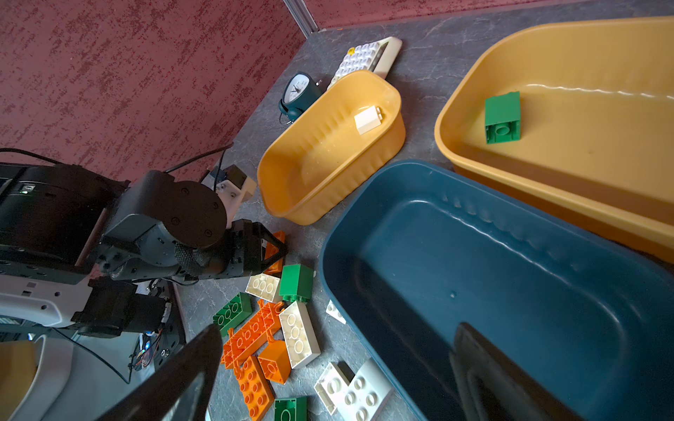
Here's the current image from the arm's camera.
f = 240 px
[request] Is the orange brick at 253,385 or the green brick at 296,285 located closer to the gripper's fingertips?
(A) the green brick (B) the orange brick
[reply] (A)
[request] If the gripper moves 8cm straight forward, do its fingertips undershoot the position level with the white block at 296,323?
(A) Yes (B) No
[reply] (A)
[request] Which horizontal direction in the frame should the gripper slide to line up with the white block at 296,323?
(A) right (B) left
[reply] (B)
